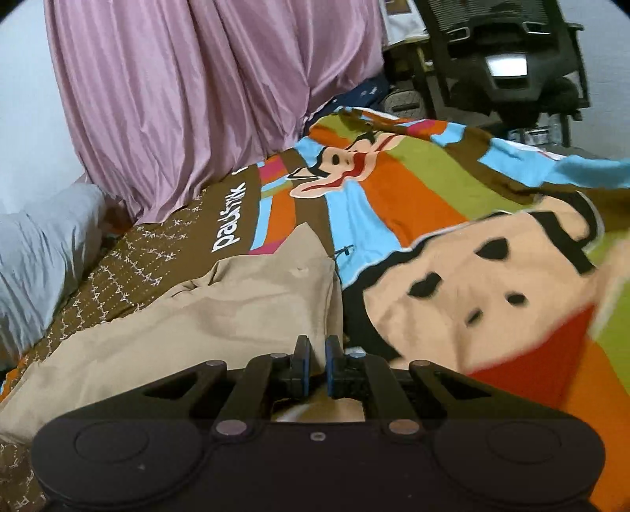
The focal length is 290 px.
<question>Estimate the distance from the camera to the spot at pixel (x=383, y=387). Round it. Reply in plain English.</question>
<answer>Looks like 7cm.</answer>
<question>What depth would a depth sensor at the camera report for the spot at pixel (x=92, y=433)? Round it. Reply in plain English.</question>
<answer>About 4cm.</answer>
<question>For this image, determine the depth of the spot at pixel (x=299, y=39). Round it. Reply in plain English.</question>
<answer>Estimated at 102cm.</answer>
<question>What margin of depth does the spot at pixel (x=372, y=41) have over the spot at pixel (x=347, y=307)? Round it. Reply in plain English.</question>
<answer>77cm.</answer>
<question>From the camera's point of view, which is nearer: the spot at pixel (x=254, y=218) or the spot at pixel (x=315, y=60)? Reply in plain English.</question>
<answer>The spot at pixel (x=254, y=218), by the look of it.</answer>
